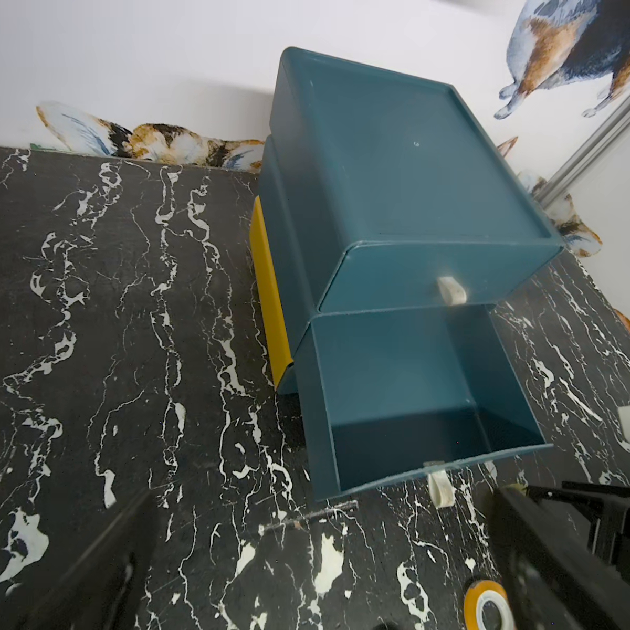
(1) What's the sideways correction so the jaws line up with the yellow strip at (279, 350)? (Unit: cm) Digits only. Use signs: + is right.
Solution: -4.7
(2) What's the remaining forward stroke to the yellow strip at (279, 350)? (Unit: cm) Digits only.
Solution: 23.3
